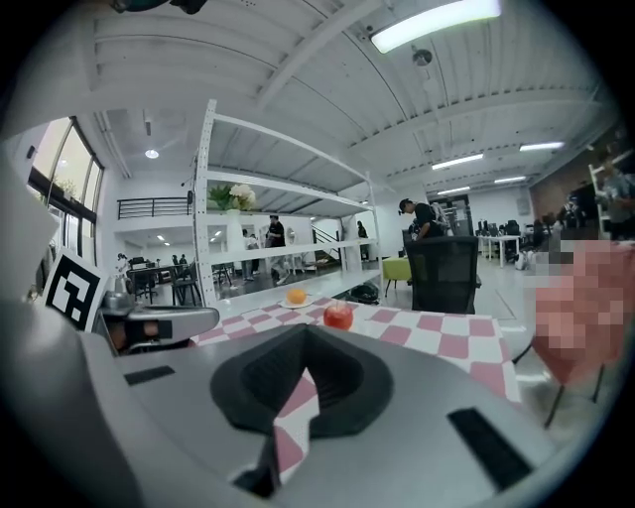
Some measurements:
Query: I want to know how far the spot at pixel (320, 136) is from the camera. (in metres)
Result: 2.047 metres.
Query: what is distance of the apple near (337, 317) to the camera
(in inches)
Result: 14.2 inches.
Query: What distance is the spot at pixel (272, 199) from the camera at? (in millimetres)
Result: 1188 millimetres.
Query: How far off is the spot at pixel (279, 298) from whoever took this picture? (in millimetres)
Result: 1062 millimetres.
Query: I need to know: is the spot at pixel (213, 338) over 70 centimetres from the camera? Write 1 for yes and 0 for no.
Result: 0
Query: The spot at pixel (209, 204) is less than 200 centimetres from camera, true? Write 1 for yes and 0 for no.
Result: 1
